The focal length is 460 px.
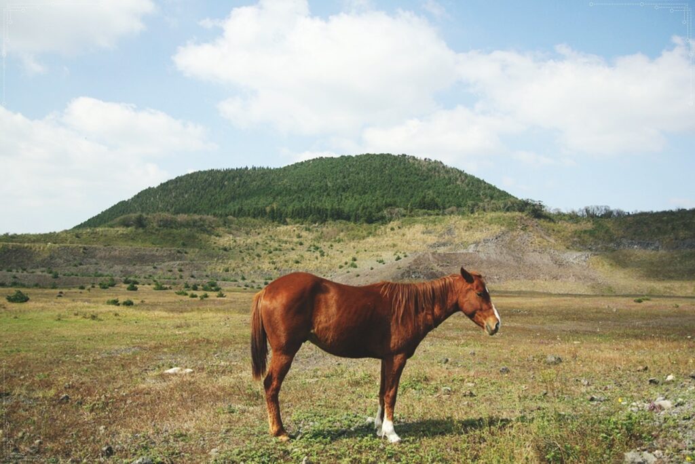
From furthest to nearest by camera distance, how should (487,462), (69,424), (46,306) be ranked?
(46,306), (69,424), (487,462)

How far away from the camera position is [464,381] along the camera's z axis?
12.4 m

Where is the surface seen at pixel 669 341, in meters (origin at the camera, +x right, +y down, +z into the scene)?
(14.07, 4.79, 20.12)

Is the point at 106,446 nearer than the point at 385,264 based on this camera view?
Yes

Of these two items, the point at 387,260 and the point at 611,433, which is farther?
the point at 387,260

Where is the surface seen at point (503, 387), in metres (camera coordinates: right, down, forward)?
(4.00, 3.96, 11.77)

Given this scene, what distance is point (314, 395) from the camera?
1112 cm

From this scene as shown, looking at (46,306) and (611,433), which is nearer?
(611,433)

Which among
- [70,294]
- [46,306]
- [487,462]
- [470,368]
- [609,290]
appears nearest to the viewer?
[487,462]

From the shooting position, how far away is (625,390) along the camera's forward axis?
11117 millimetres

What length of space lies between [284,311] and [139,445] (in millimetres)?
3293

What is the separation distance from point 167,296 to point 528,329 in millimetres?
35721

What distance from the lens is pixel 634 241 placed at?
3022 inches

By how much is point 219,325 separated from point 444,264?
1743 inches

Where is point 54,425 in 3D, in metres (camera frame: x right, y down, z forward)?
(-5.51, 3.64, 8.66)

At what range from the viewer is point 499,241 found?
77812mm

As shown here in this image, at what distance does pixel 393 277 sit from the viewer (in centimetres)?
6059

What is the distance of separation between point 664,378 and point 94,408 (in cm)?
1402

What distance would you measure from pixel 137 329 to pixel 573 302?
38581 mm

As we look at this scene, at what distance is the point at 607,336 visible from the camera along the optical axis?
23.1 metres

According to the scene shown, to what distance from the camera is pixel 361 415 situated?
9273 millimetres

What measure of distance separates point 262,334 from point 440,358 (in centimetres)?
1041

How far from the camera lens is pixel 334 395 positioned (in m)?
11.1
